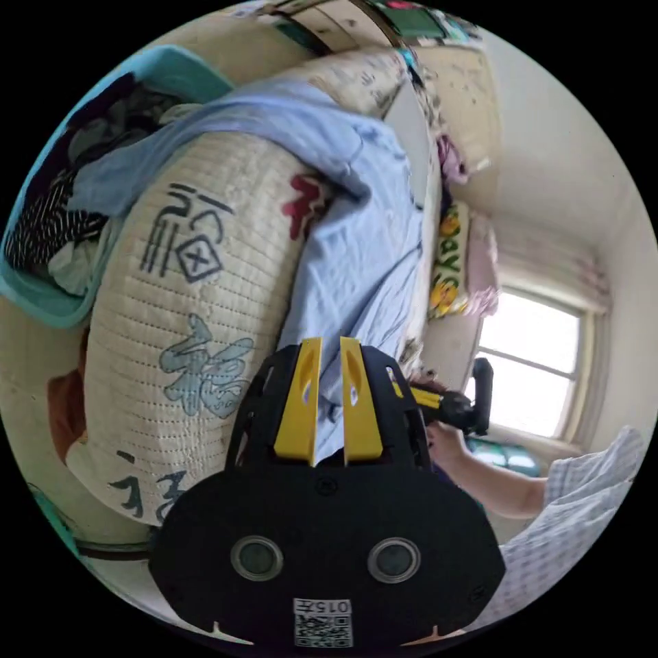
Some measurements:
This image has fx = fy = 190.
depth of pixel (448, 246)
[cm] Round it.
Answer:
Roughly 139 cm
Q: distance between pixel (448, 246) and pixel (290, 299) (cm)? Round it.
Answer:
Roughly 175 cm
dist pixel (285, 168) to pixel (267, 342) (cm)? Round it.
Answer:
Roughly 20 cm
